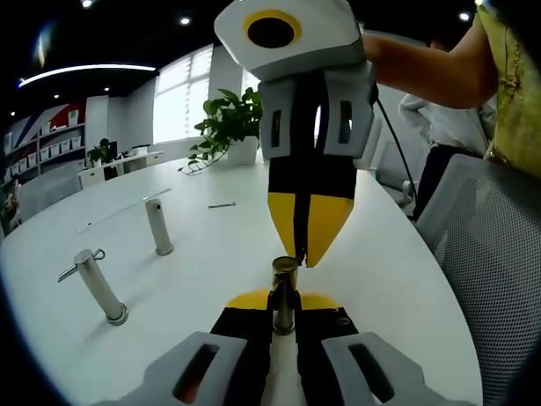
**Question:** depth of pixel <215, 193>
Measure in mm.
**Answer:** 414 millimeters.

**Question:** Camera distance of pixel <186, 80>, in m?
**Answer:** 2.67 meters.

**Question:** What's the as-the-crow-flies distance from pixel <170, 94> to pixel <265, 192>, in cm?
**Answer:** 386 centimeters.

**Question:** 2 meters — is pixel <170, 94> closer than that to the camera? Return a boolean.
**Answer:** False

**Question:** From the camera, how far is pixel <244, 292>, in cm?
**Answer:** 15 centimeters.

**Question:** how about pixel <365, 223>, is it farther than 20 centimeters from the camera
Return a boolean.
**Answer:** True

